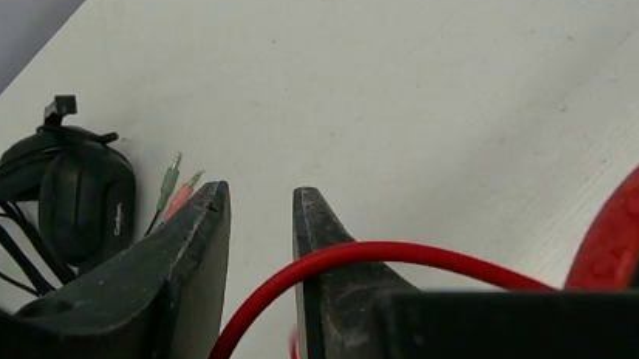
Prompt: As pictured, are the gripper fingers to the right or the left of the headphones at column 64, row 167?
Response: right

Prompt: moving the gripper right: does that increase its distance from the ear cup at column 87, row 195? Return a boolean.
Response: true

